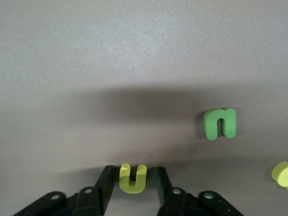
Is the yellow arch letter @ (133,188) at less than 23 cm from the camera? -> Yes
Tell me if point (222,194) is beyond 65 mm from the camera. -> Yes
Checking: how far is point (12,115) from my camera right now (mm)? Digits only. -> 148
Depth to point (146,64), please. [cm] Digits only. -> 13.6
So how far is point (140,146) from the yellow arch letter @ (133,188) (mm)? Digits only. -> 36
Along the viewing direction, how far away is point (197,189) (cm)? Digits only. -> 15.6
